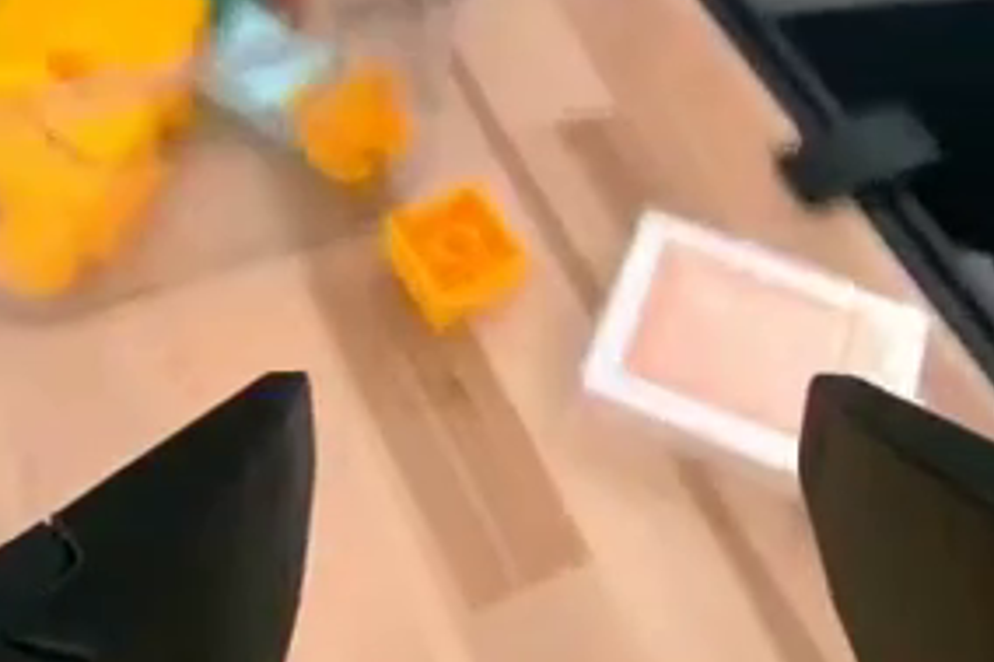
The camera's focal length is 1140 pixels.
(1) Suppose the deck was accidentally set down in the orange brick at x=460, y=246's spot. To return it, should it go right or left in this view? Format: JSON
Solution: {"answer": "right"}
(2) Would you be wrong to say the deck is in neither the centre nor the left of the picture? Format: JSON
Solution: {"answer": "no"}
